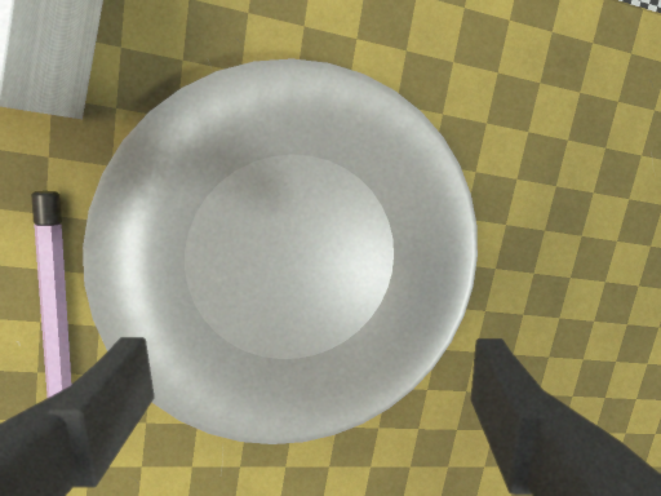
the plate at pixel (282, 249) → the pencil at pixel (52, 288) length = 9.8 cm
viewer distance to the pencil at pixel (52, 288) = 19.4 cm
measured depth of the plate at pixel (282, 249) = 21.7 cm
